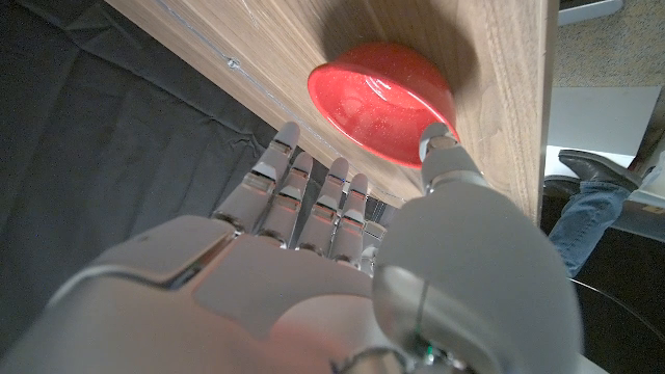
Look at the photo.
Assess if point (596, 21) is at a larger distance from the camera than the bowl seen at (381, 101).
yes
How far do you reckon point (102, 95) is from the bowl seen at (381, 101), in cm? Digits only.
65.8
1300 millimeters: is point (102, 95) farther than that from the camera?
no
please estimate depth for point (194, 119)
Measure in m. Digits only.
0.658
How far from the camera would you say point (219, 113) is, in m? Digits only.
0.693
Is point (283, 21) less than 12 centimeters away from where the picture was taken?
no
